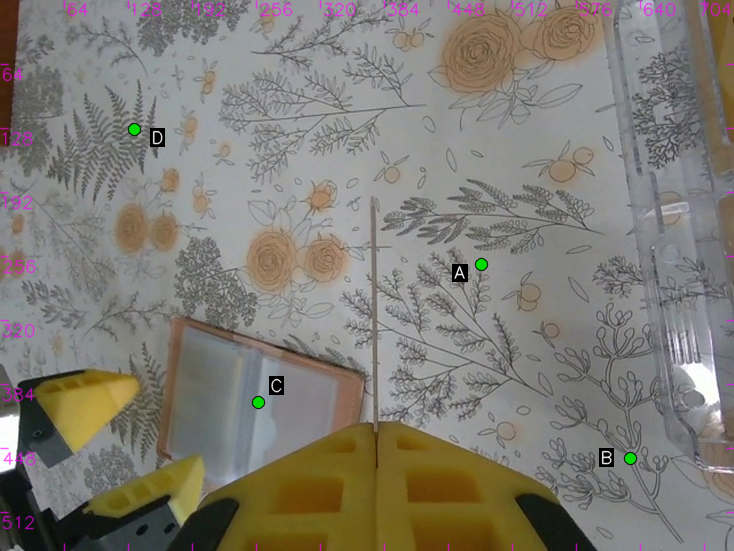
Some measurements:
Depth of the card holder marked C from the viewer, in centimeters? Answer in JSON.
{"answer_cm": 29.3}
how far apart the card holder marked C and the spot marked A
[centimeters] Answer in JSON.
{"answer_cm": 17.0}
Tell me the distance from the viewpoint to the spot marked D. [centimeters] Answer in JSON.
{"answer_cm": 36.0}
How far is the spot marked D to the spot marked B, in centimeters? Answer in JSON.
{"answer_cm": 40.1}
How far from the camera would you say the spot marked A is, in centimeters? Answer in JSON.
{"answer_cm": 23.0}
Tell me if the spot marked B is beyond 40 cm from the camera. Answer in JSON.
{"answer": false}
